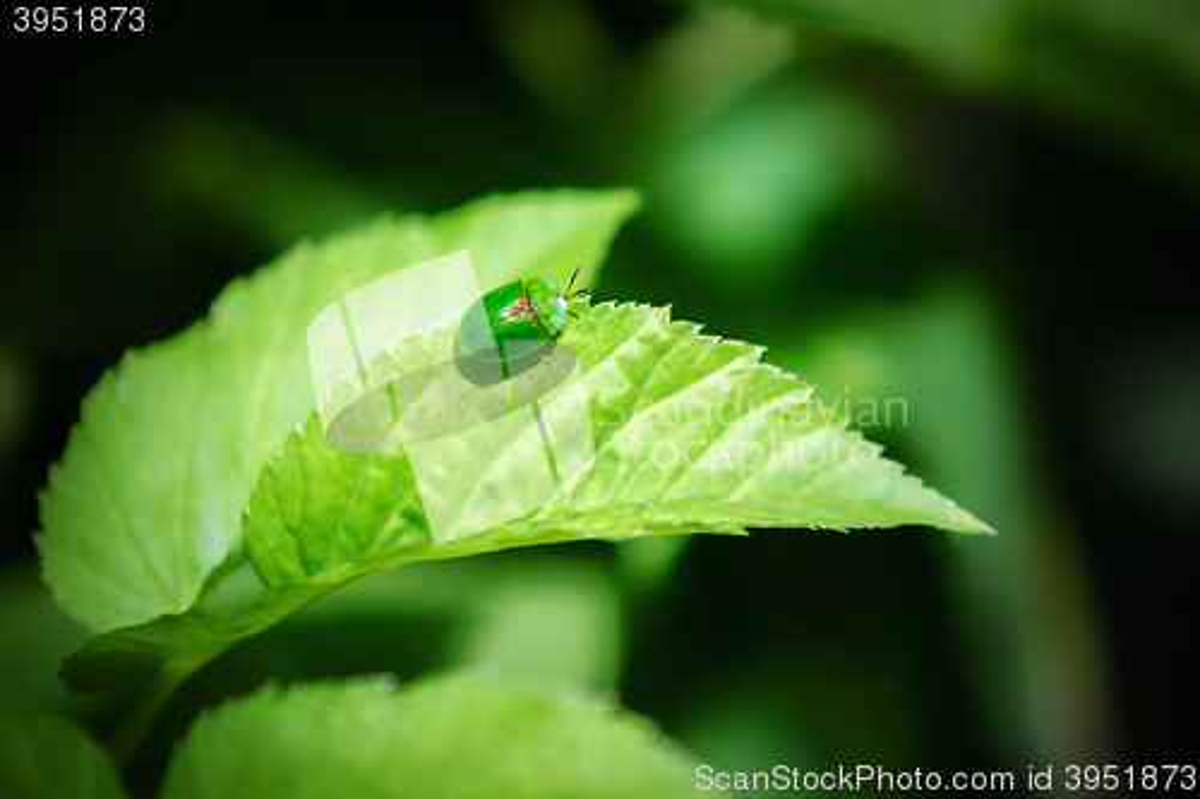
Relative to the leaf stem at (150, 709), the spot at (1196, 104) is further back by 3.7 cm.
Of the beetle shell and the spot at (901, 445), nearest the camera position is the beetle shell.
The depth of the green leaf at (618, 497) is 6.1 cm.
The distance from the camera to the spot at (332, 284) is 8.4 cm.
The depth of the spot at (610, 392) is 6.4 cm.
